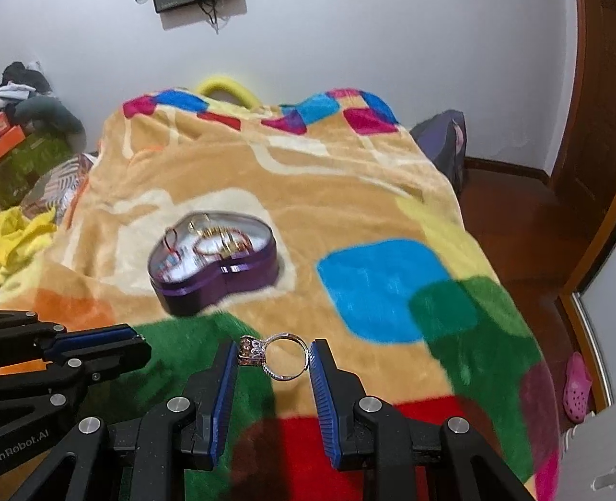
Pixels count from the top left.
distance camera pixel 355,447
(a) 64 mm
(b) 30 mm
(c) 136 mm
(a)
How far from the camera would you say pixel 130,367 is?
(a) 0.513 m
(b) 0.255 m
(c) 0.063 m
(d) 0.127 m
(d)
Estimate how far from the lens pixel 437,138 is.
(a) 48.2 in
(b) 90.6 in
(a)
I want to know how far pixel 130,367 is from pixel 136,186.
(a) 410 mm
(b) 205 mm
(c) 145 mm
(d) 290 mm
(d)
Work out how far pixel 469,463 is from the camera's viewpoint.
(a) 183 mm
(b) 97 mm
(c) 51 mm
(c)
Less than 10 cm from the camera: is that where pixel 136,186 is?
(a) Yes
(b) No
(b)
